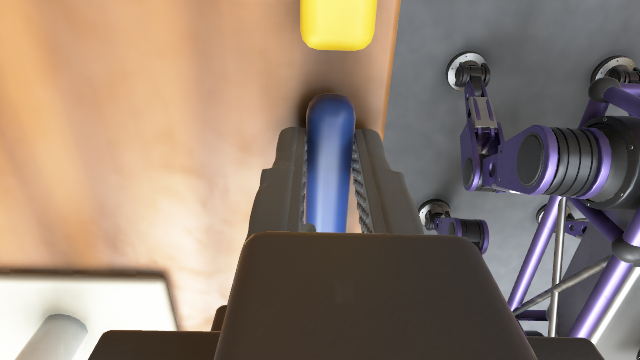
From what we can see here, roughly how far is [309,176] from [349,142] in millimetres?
23

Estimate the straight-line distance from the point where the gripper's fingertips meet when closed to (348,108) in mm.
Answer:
24

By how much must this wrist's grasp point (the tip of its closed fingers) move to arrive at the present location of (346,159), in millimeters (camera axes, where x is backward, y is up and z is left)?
(9, -7, -7)

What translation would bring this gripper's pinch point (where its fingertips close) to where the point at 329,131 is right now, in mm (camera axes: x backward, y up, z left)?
(18, 4, 0)

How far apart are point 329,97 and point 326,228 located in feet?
0.196

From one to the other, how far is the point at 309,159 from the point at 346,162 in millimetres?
16

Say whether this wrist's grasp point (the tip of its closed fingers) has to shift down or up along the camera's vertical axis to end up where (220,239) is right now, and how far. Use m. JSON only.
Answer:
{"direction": "down", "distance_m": 0.047}

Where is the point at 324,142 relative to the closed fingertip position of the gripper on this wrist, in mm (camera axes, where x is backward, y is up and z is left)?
(15, 0, 2)

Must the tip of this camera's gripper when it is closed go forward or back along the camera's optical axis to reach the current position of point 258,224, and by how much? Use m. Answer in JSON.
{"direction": "back", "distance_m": 0.064}

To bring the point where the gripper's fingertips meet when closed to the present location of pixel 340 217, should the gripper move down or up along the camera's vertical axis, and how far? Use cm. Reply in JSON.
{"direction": "down", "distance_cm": 3.2}

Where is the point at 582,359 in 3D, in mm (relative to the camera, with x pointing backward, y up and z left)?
(-60, -28, -41)

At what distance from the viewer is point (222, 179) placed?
0.188 m

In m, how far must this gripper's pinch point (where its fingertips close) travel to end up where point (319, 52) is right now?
0.039

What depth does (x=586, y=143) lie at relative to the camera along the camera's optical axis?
45.5 centimetres

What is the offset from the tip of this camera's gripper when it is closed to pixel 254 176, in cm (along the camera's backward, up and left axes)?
(-1.9, -1.3, 3.6)

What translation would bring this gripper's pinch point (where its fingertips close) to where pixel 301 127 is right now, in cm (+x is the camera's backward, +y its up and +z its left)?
(-0.6, 0.9, 1.2)

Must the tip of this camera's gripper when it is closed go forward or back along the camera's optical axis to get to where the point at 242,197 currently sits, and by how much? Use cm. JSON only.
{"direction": "forward", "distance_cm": 2.5}

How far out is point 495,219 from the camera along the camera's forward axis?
1139 mm

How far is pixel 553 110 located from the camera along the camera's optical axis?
3.162 ft

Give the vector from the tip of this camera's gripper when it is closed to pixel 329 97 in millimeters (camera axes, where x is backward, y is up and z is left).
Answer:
(17, 17, 0)
